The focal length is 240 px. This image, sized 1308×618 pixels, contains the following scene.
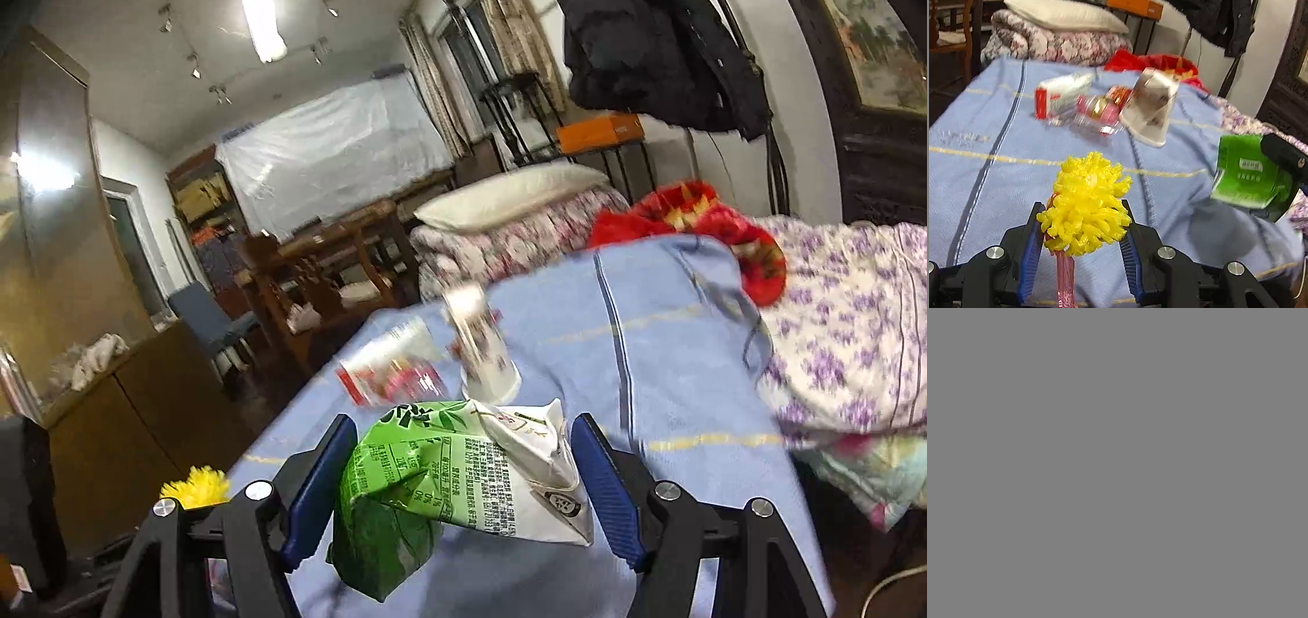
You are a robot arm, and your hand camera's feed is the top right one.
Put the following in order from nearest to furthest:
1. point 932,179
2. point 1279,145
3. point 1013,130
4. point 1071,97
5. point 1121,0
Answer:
point 1279,145
point 932,179
point 1013,130
point 1071,97
point 1121,0

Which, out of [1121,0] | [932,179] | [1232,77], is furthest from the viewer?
[1121,0]

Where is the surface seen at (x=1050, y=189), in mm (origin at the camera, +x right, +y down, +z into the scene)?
(-63, 33, 210)

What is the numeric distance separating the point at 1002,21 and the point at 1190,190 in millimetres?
1189

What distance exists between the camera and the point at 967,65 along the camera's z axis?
89.7 cm

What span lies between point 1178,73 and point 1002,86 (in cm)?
91.5

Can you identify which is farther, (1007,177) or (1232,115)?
(1232,115)

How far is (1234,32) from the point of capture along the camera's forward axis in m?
0.92

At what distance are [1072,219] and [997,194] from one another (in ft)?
0.42

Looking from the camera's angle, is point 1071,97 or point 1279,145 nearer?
point 1279,145

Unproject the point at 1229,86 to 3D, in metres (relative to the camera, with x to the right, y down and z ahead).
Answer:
(0.692, -0.402, 1.288)

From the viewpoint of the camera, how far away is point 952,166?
19.2cm

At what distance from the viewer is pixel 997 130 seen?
25.6 centimetres

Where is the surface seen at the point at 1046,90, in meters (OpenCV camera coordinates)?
(-0.089, -0.080, 0.280)

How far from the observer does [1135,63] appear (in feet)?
3.69

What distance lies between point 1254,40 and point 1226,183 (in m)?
1.53

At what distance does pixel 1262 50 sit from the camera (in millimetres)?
1216

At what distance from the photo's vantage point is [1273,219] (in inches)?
6.03

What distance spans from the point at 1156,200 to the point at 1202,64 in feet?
4.79

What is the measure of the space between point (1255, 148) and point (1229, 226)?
10.7 cm

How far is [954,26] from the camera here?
5.426 feet

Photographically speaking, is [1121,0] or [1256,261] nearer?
[1256,261]

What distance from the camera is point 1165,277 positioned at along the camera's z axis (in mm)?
70
